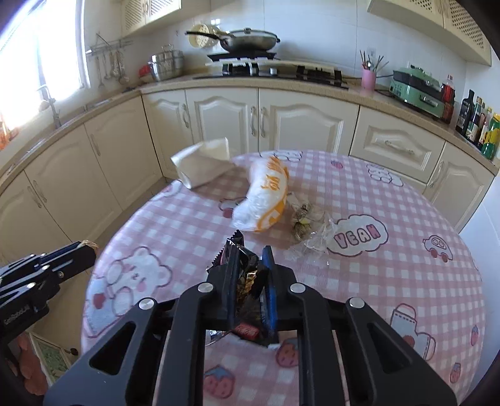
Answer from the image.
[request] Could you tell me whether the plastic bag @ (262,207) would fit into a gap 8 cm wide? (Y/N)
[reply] Y
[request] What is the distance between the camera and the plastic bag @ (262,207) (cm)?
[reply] 19.2
